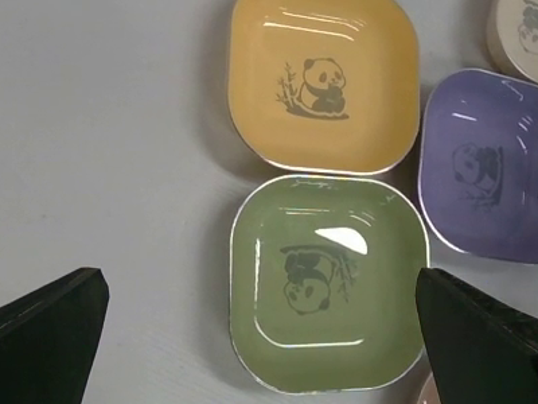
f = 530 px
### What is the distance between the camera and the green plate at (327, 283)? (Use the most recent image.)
about 378mm

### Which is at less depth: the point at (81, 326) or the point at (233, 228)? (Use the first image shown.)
the point at (81, 326)

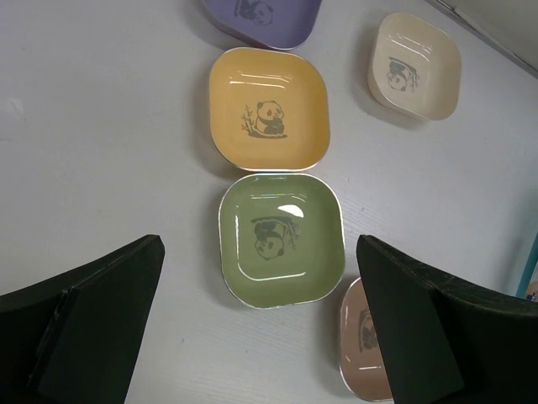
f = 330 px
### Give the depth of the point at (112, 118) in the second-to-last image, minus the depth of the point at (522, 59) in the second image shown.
-210mm

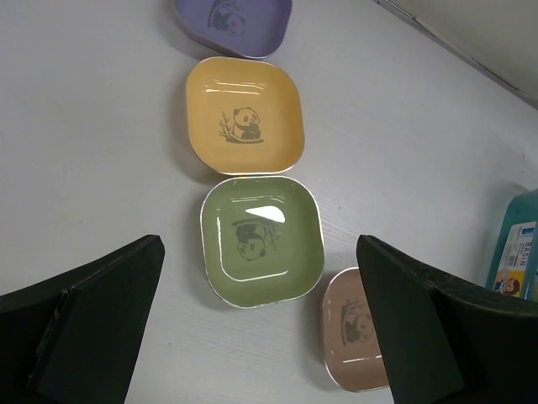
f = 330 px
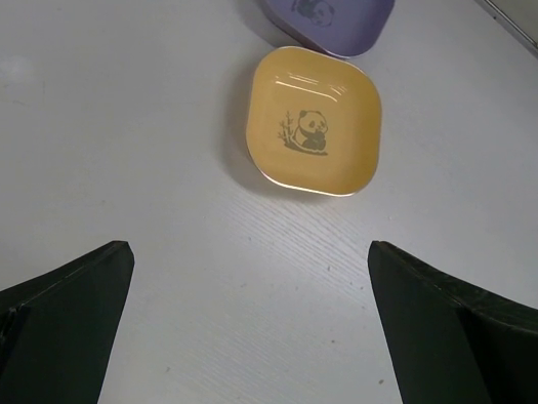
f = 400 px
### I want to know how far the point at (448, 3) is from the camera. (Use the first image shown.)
about 443mm

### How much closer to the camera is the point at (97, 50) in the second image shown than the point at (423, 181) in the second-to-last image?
158mm

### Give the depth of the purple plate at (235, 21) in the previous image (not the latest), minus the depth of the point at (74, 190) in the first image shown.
90mm

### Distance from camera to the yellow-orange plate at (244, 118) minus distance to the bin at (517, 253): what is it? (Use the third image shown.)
about -69mm

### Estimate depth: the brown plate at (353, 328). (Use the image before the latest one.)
about 425mm

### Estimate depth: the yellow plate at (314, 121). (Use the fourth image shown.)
about 426mm

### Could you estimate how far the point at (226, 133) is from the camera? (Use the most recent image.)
about 395mm

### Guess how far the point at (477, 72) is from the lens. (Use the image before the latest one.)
about 601mm

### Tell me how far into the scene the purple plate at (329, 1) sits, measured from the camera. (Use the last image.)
about 455mm

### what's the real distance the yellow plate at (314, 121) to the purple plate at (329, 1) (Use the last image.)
about 146mm

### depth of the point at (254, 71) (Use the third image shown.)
about 406mm

